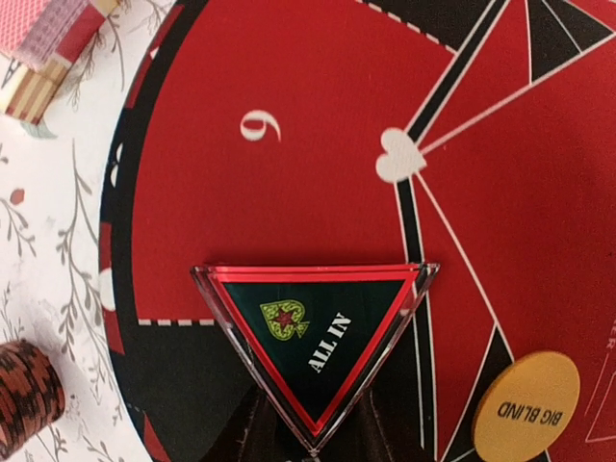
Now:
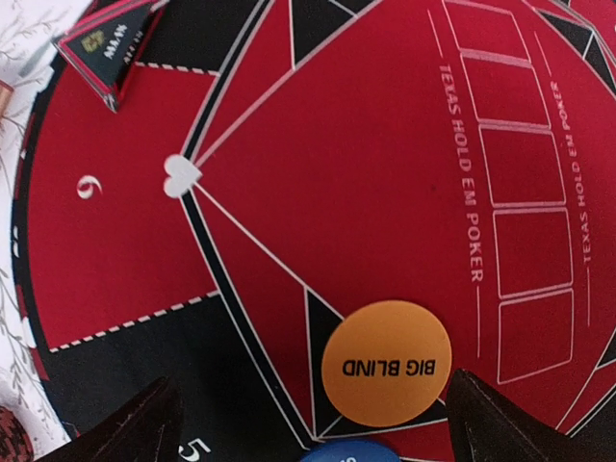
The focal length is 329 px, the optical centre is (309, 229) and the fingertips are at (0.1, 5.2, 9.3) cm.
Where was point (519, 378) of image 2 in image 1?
[601, 439]
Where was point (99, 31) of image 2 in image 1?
out of view
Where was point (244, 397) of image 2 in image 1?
[392, 422]
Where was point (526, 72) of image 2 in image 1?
out of view
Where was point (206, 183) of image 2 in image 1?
[429, 176]
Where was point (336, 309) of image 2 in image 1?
[512, 350]
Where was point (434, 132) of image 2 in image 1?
out of view
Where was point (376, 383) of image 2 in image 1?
[515, 426]
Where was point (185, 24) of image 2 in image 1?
out of view
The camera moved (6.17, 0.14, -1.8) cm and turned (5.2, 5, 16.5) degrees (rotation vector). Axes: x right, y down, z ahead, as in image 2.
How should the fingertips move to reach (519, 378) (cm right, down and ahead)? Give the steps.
In image 1: (601, 439)
Lens distortion: too large to triangulate
Estimated depth ≈ 11.2 cm
Right of the camera ≈ 9.0 cm
Down from the camera ≈ 6.4 cm
Offset = (right, down, depth) − fingertips = (9.0, 6.4, 11.2) − (0.1, 5.2, 9.3) = (8.9, 1.2, 1.9) cm
Between the fingers? no
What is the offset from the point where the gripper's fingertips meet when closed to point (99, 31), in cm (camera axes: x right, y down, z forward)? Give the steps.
In image 1: out of view, so can't triangulate
Estimated depth ≈ 11.7 cm
Right of the camera ≈ -10.2 cm
Down from the camera ≈ -9.7 cm
Offset = (right, down, depth) − fingertips = (-10.2, -9.7, 11.7) − (0.1, 5.2, 9.3) = (-10.3, -14.9, 2.4) cm
Between the fingers? no
